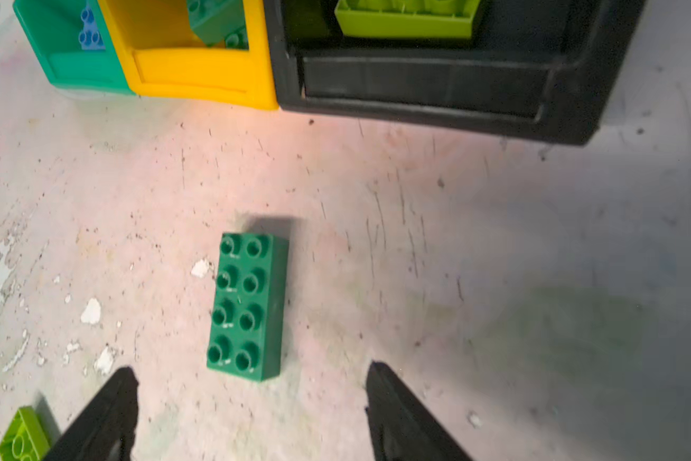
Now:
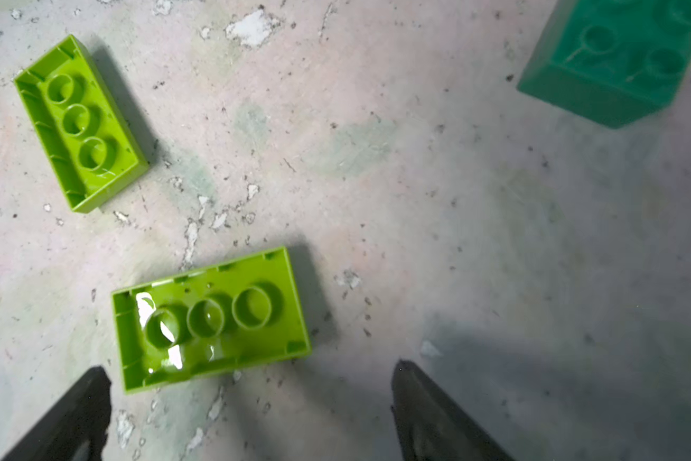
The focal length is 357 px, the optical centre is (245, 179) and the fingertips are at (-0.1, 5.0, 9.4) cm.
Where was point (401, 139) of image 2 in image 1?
[182, 419]
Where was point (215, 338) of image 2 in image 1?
out of view
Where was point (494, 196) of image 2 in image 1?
[231, 448]
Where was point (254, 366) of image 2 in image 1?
out of view
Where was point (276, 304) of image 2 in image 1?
out of view
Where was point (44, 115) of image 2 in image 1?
out of view
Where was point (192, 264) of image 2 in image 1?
out of view
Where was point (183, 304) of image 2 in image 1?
out of view
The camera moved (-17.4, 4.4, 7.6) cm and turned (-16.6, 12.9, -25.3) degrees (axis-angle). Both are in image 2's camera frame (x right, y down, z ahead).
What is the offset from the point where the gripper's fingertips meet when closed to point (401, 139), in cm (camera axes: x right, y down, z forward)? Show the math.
Same point in image 1: (182, 419)
Lens distortion: small
Corrected for the turn = (182, 419) rotated by (16.6, -12.9, 25.3) degrees = (36, 245)
Disparity in x = 36 - 401 = -365 px
Pixels from centre = 36 - 245 = -209 px
Depth = (focal length * move right - pixels from centre * move ahead) / disparity = (357 * (-17.4) - (-209) * 7.6) / (-365) = (-6211.8 - (-1588.4)) / (-365) = -4623.4 / (-365) = 12.7 cm
Right of the camera = (x - centre x) * depth / focal length = (401 - 245) * 12.7 / 357 = 5.5 cm
Down from the camera = (y - centre y) * depth / focal length = (139 - 179) * 12.7 / 357 = -1.4 cm
Offset = (right, down, depth) - fingertips = (5.5, -1.4, 12.7) - (-0.1, 5.0, 9.4) = (5.6, -6.4, 3.3) cm
Between the fingers? no
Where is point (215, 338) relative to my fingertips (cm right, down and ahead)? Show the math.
Same point in image 1: out of view, so can't triangulate
Estimated depth ≈ 12.1 cm
Right of the camera ≈ -1.0 cm
Down from the camera ≈ 5.0 cm
Offset = (right, down, depth) - fingertips = (-1.0, 5.0, 12.1) - (-0.1, 5.0, 9.4) = (-0.9, 0.0, 2.7) cm
Between the fingers? no
